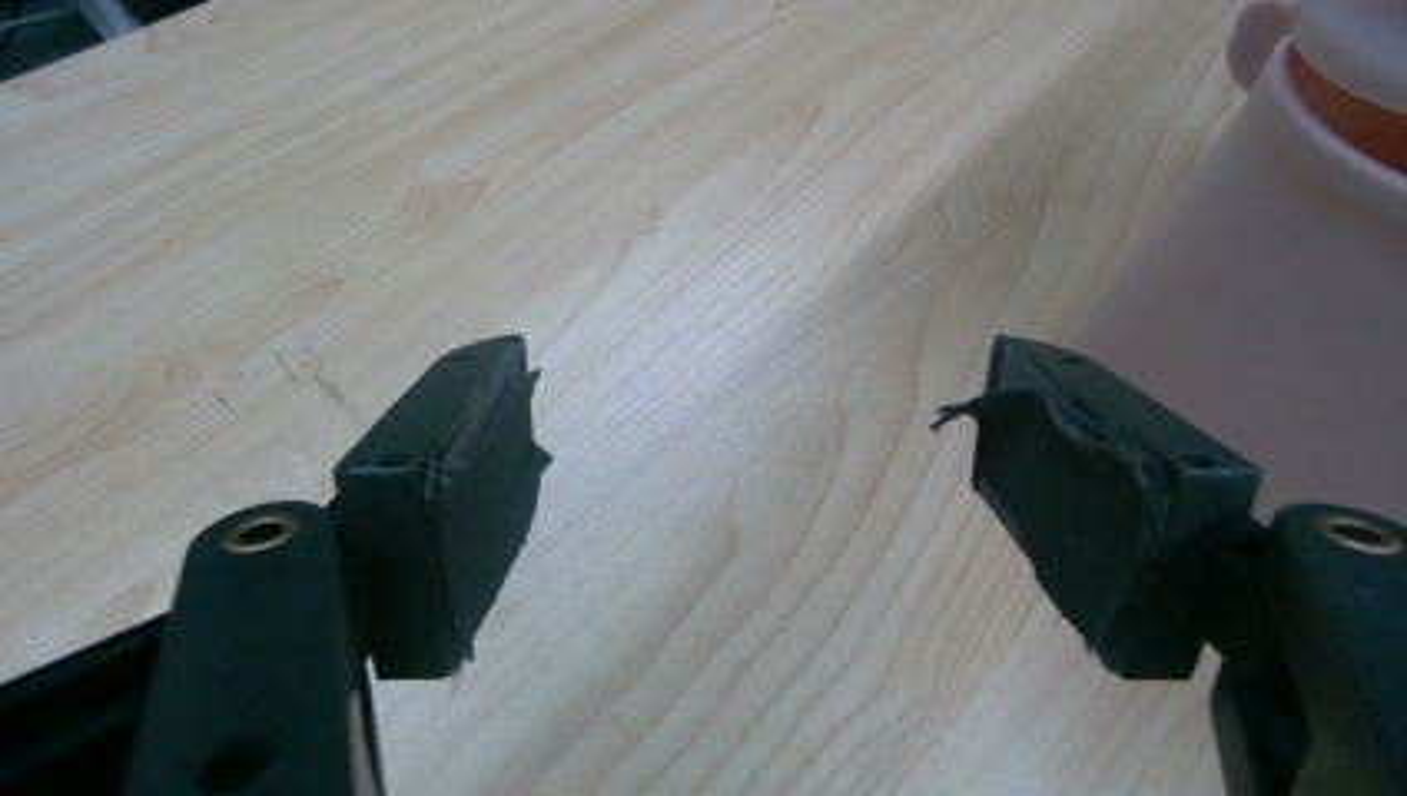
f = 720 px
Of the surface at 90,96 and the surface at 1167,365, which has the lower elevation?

the surface at 90,96

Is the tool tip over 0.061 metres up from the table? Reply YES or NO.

YES

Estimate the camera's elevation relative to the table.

0.203 metres

